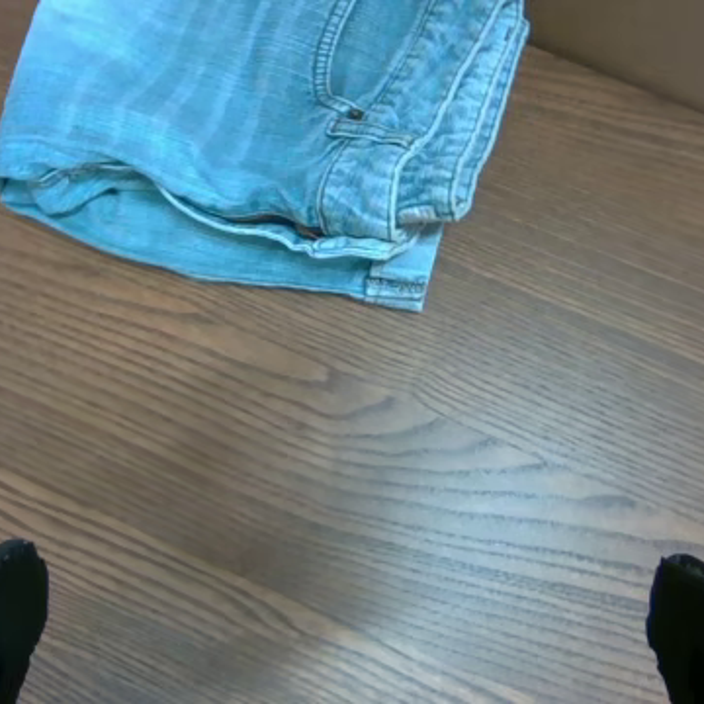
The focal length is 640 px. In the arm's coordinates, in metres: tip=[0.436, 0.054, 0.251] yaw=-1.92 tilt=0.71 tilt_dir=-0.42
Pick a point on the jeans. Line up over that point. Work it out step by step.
Jeans: at (243, 137)
Where the gripper would land: (320, 532)
Error right in the image ~ -0.047 m
Error up in the image ~ 0.203 m
Image right, in the arm's axes = (cos(yaw), sin(yaw)) = (cos(-1.92), sin(-1.92)) = (-0.342, -0.940)
Image up, in the arm's axes = (-sin(yaw), cos(yaw)) = (0.940, -0.342)
Move = error right * image right + error up * image up = -0.047 * (-0.342, -0.940) + 0.203 * (0.940, -0.342) = (0.207, -0.025) m
Target = tip + move = (0.436, 0.054) + (0.207, -0.025) = (0.643, 0.029) m
Distance to move = sqrt(0.207**2 + (-0.025)**2) = 0.209 m
Already lined up (within 0.02 m)? 0.209 >= 0.02, so no
